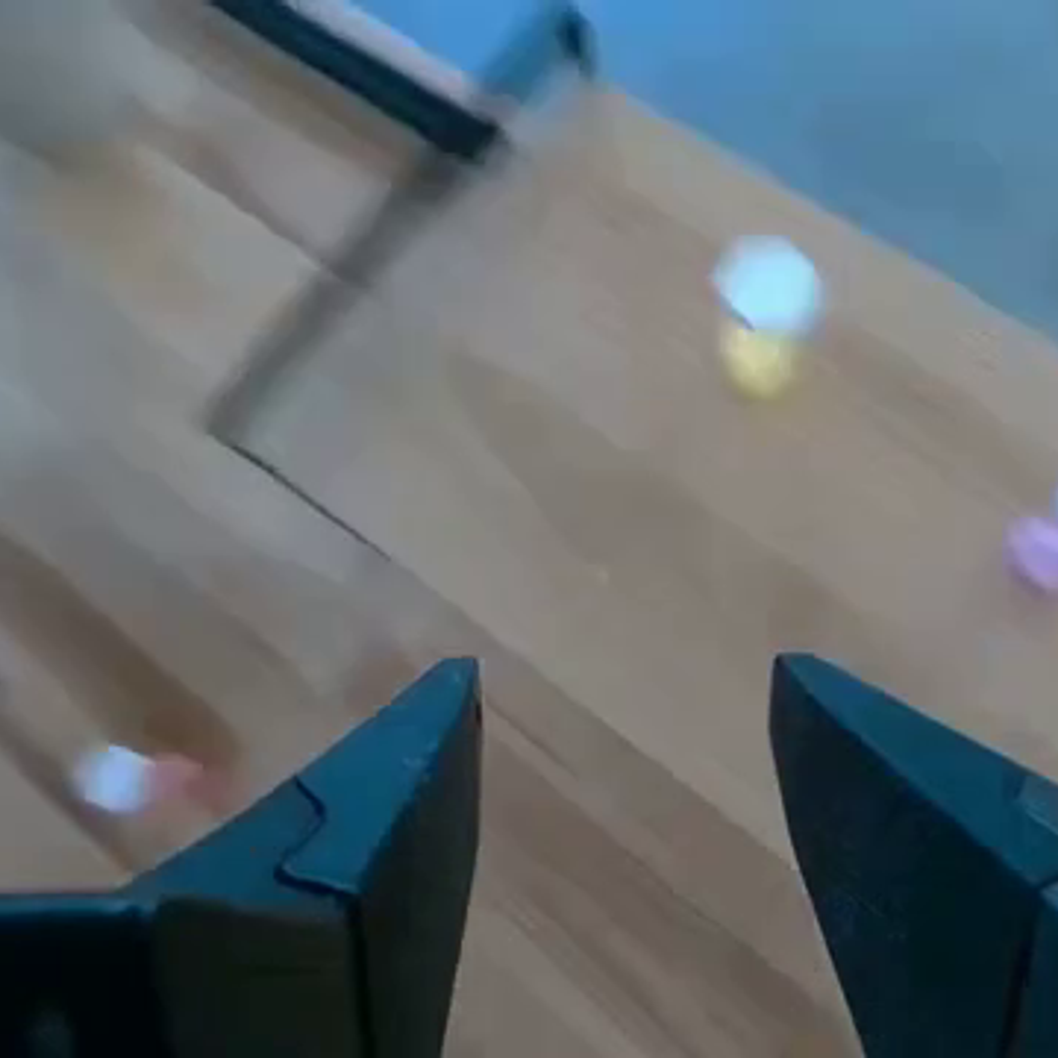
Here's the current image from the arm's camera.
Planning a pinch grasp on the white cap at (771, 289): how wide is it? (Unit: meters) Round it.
The white cap at (771, 289): about 0.03 meters.
